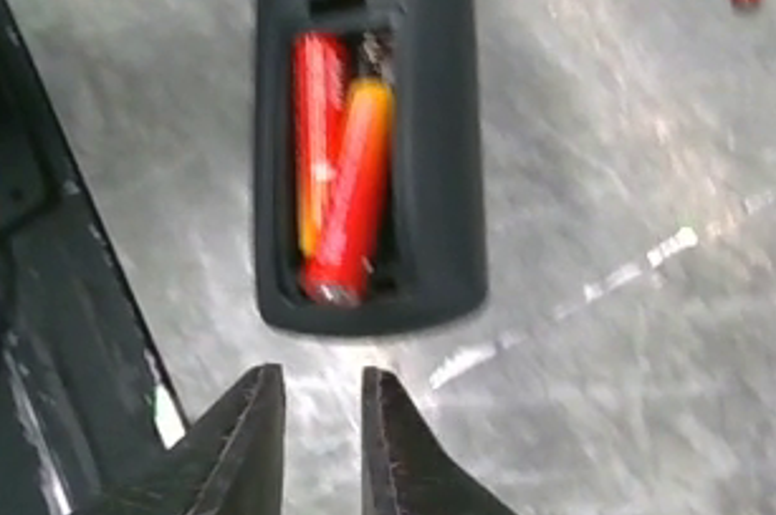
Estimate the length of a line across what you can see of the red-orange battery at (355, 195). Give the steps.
True size ≈ 4.3 cm
Edge pixels: (328, 304), (383, 84)
Size in pixels = √((383 − 328)² + (304 − 84)²) = 227 px
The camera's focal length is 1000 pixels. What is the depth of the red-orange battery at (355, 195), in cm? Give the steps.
Distance from the camera = focal length × true size ÷ size in pixels = 1000 × 4.3 ÷ 227 = 18.9 cm
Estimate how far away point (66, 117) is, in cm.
46.5
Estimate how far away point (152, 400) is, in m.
0.43
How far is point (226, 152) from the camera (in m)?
0.43
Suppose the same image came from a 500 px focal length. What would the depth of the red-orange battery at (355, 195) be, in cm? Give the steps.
Distance from the camera = focal length × true size ÷ size in pixels = 500 × 4.3 ÷ 227 = 9.5 cm
